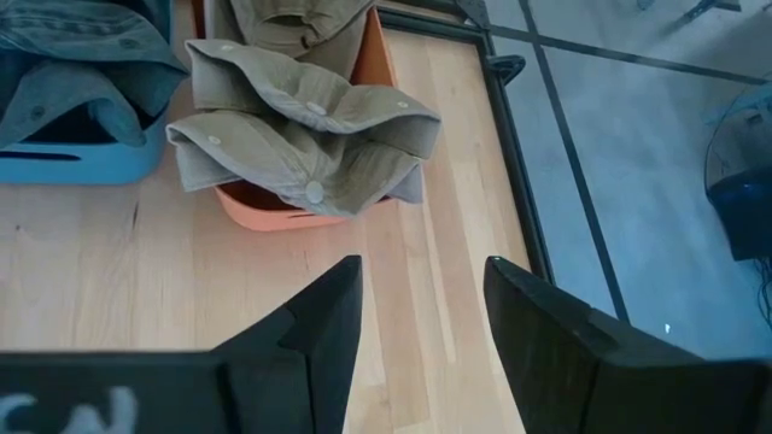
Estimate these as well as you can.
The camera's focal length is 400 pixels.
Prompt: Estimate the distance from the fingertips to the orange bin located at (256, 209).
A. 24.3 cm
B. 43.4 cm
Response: A.

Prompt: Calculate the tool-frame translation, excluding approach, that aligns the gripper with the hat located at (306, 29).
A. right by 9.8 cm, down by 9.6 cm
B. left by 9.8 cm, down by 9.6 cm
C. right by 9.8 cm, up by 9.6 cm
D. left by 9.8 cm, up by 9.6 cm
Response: D.

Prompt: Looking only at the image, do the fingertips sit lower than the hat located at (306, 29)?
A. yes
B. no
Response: A.

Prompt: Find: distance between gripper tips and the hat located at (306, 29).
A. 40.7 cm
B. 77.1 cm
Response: A.

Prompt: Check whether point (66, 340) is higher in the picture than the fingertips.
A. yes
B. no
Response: B.

